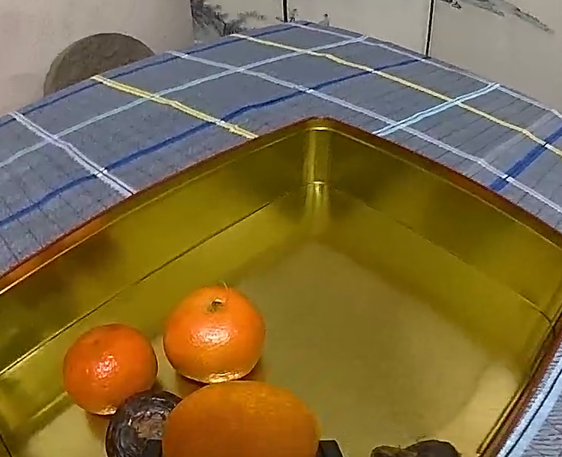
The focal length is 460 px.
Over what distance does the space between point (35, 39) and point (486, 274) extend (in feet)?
5.360

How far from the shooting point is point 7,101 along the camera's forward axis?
1.384 metres

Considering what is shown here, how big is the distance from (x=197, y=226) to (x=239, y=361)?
9.4 cm

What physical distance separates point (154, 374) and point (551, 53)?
0.901 metres

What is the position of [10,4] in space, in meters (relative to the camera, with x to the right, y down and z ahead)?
(-0.863, -0.826, 1.244)

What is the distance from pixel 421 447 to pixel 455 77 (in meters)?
0.492

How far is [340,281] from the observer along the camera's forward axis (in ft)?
0.748

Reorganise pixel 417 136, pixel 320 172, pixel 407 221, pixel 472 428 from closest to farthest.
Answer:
pixel 472 428, pixel 407 221, pixel 320 172, pixel 417 136

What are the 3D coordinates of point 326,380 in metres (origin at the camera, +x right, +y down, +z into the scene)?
(0.020, 0.062, 0.183)

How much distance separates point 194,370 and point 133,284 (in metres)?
0.076

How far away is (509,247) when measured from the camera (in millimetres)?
215

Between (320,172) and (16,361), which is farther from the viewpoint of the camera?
(320,172)

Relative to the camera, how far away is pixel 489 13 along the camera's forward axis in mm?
851

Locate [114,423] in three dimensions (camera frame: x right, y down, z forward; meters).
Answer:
(-0.058, 0.066, 0.141)

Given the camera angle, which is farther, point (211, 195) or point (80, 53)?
point (80, 53)

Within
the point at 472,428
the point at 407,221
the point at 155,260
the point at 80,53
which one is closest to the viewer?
the point at 472,428

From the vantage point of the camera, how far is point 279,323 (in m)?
0.207

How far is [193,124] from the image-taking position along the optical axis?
1.246 ft

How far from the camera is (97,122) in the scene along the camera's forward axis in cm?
39.8

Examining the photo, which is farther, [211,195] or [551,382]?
[211,195]

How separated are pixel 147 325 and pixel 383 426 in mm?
115

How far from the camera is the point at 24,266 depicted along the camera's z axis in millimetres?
170

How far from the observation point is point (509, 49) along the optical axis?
2.722 ft
